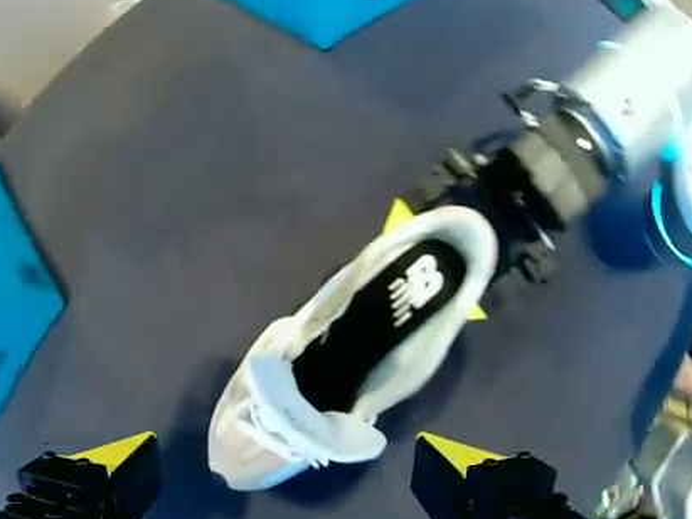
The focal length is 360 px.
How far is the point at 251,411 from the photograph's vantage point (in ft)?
0.762

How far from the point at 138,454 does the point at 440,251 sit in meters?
0.262

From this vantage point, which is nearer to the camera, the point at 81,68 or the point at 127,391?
the point at 127,391

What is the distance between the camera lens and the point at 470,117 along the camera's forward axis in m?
0.365

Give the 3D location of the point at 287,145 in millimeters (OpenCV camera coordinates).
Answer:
(-56, -116, 345)

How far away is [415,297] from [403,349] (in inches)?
1.70

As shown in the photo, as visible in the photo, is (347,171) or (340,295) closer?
(340,295)

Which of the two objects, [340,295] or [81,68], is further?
[81,68]

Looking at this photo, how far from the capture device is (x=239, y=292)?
0.317m

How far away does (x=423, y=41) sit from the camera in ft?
1.256

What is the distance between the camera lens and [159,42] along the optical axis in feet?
1.214

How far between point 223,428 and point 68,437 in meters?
0.228

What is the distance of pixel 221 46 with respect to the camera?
36.9cm

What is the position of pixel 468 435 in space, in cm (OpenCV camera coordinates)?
(12.7, 16.6, 30.6)

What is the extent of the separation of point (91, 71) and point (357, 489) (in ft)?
2.047

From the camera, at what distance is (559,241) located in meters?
0.346

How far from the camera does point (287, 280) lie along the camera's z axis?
1.054 feet

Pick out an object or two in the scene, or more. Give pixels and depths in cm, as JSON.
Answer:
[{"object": "dark insole", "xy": [372, 334], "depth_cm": 27.9}]
